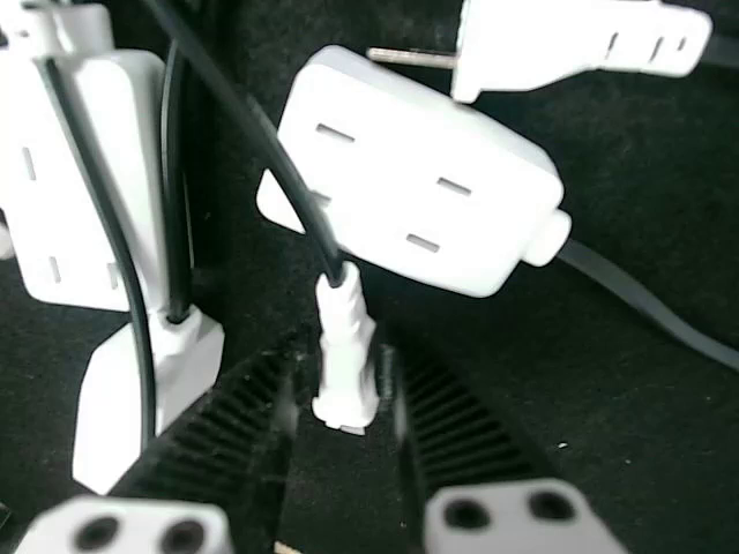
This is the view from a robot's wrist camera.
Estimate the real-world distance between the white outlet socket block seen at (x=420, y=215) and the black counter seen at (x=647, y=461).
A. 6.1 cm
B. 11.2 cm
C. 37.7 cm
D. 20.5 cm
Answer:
B
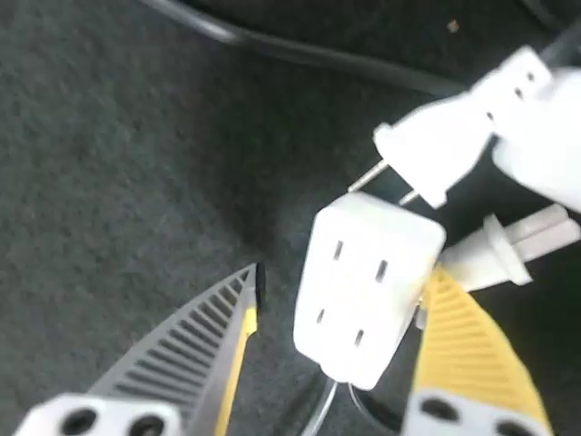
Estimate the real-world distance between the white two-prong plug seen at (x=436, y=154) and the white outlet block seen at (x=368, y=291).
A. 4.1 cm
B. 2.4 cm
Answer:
A
